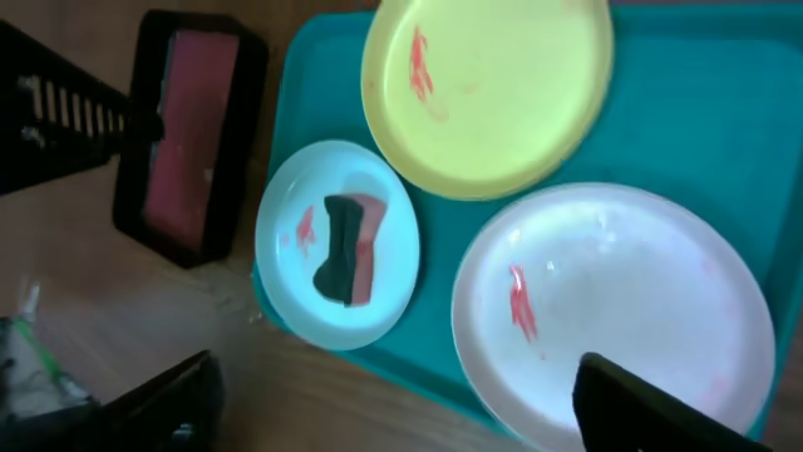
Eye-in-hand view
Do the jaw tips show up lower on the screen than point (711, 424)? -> no
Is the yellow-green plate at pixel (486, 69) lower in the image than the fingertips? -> no
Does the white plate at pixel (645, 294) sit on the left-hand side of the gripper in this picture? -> no
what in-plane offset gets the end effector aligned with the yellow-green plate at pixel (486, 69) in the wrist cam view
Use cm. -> 6.5 cm right, then 5.0 cm up
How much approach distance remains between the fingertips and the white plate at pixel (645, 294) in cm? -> 14.7 cm
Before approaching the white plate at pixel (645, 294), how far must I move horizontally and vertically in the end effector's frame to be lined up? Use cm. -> 15.8 cm right, then 7.7 cm down
